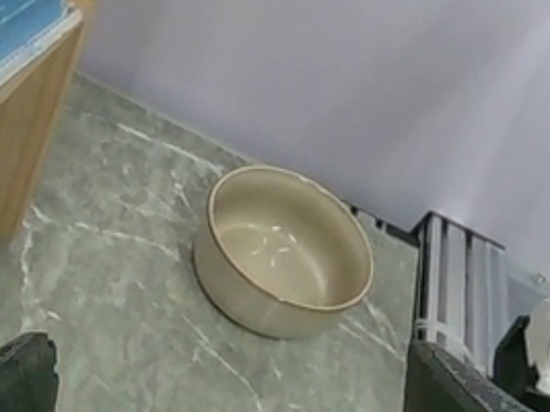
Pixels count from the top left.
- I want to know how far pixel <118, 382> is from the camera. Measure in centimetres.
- It's 54.3 cm away.
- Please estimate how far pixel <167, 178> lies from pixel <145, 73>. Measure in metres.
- 0.137 m or so.
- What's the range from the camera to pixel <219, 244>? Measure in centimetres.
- Its depth is about 58.6 cm.
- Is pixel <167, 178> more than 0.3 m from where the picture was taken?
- Yes.
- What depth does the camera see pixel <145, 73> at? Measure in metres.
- Its depth is about 0.787 m.
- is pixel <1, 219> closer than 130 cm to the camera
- Yes.
